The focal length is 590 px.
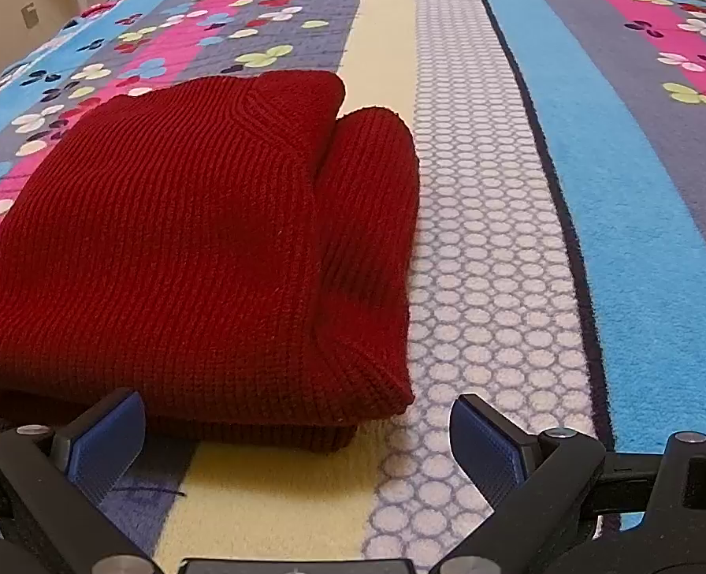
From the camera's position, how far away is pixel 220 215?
0.931ft

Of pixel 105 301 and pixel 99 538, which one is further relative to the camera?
pixel 105 301

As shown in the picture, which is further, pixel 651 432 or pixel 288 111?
pixel 288 111

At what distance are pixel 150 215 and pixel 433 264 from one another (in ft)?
0.57

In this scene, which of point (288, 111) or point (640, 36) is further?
point (640, 36)

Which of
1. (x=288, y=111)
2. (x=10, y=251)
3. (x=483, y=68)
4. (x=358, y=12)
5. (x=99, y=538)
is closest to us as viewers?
(x=99, y=538)

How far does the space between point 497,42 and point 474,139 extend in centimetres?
27.3

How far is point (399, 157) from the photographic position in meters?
0.39

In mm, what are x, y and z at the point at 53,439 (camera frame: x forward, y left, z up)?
(89, 51, -27)

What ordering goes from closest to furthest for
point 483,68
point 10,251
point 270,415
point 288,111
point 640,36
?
point 270,415
point 10,251
point 288,111
point 483,68
point 640,36

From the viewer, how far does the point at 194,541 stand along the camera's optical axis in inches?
9.50

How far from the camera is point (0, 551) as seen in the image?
0.176ft

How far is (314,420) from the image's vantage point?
23.9 cm

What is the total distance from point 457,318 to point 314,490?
0.13 meters

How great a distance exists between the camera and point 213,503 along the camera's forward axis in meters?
0.26

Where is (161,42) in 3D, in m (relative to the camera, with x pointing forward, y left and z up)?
(0.817, 0.290, 0.374)

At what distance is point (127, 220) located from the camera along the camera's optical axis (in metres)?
0.29

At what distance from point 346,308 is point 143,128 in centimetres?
20.5

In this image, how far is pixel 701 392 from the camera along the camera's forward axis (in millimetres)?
276

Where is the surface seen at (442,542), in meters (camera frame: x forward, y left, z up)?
(0.236, -0.040, -0.109)

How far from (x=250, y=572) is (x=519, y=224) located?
36.4cm

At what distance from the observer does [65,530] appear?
0.06 meters

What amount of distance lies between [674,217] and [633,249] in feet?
0.20
